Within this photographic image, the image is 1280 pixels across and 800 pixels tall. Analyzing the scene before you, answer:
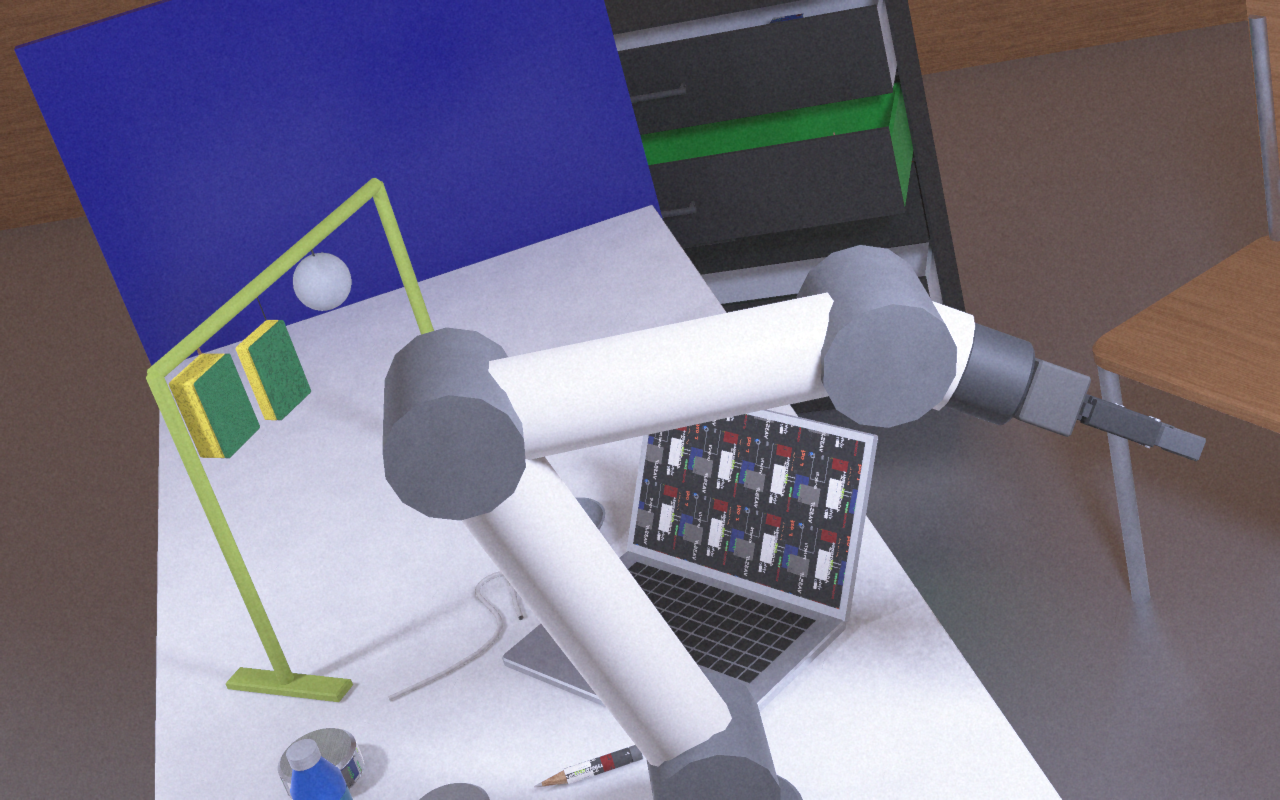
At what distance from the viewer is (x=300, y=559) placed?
232.4 centimetres

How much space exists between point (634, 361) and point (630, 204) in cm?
160.5

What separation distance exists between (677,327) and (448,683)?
70.6 centimetres

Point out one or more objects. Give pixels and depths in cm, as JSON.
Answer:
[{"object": "sponge", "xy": [273, 369], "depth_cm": 201.6}]

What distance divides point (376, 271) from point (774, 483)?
3.846ft

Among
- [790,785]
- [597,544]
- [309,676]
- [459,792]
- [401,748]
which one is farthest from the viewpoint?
[309,676]

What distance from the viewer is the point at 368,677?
2.063 meters

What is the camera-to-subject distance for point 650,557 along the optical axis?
6.911 feet

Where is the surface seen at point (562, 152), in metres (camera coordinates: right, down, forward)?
(-0.124, -0.397, 2.949)

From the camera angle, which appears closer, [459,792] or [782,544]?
[459,792]

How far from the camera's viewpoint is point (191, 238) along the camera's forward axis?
2872 mm

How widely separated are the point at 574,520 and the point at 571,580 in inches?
1.91

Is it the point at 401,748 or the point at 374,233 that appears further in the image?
the point at 374,233

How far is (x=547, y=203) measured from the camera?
2.980 meters

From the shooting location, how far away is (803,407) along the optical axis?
3620 millimetres

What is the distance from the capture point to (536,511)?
1.452 meters

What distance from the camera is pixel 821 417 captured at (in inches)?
142.02

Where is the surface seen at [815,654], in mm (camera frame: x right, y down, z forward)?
(180, 261, 1889)
